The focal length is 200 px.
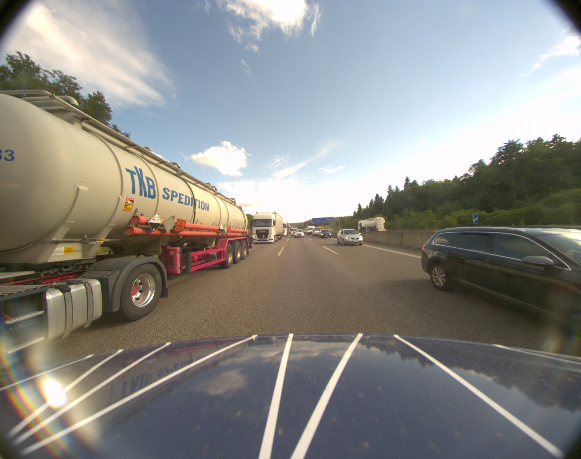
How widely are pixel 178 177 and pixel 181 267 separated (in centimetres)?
285

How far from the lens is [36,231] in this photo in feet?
8.41

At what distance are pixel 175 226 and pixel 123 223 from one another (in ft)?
5.15

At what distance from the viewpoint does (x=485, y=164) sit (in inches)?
2858

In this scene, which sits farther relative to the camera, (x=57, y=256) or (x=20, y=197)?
(x=57, y=256)

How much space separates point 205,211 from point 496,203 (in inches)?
3379

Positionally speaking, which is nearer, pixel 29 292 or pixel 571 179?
pixel 29 292

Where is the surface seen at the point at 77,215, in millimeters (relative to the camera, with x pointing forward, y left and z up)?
(2896, 3045, 228)

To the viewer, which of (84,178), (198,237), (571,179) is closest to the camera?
(84,178)

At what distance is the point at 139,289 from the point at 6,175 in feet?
7.69

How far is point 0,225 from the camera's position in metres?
2.39

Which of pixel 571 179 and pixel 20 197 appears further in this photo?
pixel 571 179

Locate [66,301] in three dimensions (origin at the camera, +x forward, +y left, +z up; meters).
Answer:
(2.59, 2.86, -0.88)

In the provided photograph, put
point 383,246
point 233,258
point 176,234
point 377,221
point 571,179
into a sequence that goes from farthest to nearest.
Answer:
point 571,179
point 377,221
point 383,246
point 233,258
point 176,234

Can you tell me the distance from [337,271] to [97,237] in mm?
6809

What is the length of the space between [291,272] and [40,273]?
20.4 ft

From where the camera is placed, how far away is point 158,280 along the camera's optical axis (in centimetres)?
423

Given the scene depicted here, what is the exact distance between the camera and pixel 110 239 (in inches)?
144

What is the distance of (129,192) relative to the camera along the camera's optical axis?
373 centimetres

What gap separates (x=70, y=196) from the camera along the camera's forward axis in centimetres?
277

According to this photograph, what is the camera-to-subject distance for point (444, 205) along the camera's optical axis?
3081 inches

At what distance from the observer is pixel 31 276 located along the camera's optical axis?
276cm

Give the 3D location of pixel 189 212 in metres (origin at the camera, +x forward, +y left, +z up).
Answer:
(5.85, 2.92, 0.56)
